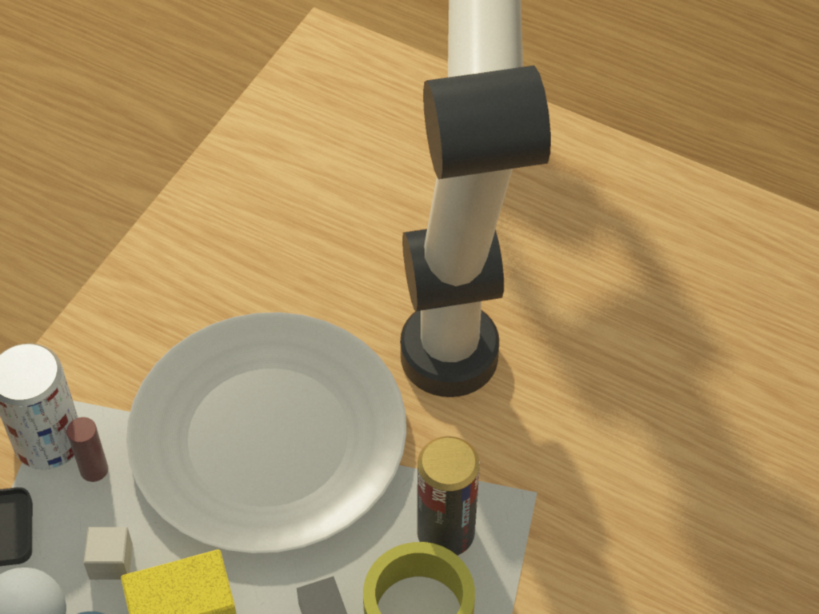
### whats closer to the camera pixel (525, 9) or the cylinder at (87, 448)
The cylinder at (87, 448).

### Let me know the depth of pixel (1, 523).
1.51m.

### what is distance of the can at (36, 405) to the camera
1.45m.

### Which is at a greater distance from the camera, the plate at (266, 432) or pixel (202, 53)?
Pixel (202, 53).

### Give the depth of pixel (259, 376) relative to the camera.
1.60m.

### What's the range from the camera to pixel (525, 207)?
1.73m.

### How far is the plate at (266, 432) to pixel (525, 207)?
0.38m.

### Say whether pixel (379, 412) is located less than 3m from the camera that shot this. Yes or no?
Yes.

